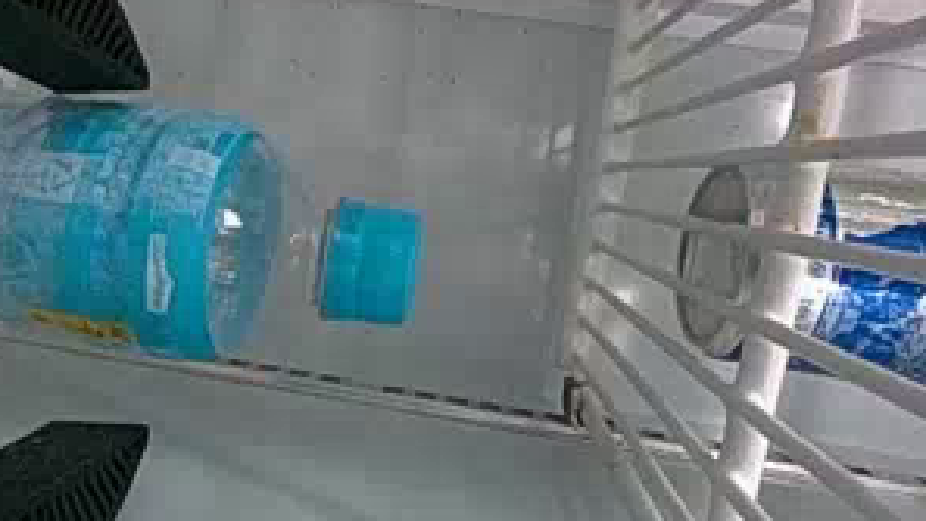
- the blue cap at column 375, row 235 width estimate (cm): 2
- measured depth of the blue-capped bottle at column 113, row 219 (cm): 15
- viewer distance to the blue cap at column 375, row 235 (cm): 16
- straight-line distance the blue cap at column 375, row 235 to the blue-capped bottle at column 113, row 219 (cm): 6
